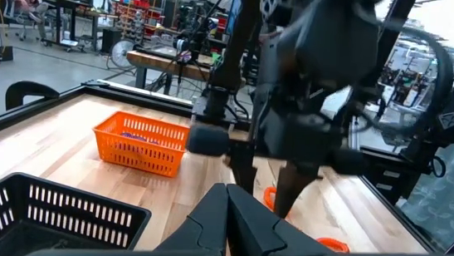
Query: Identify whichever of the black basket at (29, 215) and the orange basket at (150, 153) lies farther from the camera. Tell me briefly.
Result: The orange basket, I'd say.
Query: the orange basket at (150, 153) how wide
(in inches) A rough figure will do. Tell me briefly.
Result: About 6 inches across.
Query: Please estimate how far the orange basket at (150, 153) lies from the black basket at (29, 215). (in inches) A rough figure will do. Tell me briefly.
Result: 7 inches
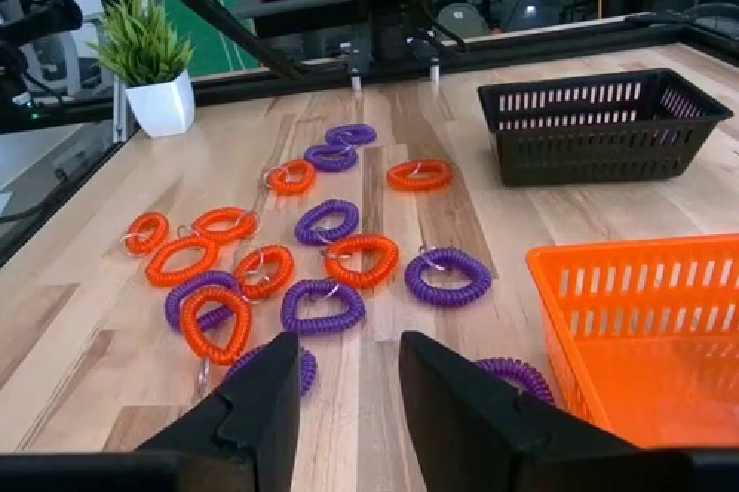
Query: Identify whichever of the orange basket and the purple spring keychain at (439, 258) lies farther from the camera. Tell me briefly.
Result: The purple spring keychain, I'd say.
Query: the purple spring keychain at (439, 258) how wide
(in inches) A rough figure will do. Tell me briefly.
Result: About 2 inches across.
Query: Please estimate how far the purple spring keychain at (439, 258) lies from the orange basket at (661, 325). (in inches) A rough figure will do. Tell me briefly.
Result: 5 inches
